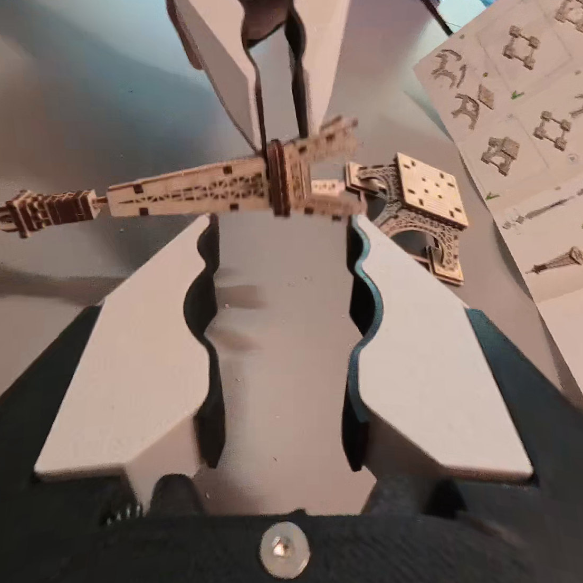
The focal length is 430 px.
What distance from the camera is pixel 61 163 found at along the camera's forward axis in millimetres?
216

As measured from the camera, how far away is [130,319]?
0.088m

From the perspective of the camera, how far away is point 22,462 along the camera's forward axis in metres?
0.064

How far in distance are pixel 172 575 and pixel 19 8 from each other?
345 mm

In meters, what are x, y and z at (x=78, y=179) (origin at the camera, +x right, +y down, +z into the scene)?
(-0.111, -0.060, 0.215)

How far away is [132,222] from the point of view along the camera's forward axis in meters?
0.215

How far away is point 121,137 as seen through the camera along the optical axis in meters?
0.240

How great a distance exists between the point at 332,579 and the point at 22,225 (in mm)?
153

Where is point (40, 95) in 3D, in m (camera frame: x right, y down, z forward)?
(-0.145, -0.114, 0.232)

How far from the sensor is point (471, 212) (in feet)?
1.119

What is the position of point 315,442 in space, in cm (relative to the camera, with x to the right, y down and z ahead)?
(1.0, 6.5, 19.7)

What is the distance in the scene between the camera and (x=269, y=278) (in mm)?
231

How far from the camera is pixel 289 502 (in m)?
0.180

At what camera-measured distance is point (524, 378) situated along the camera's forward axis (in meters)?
0.079
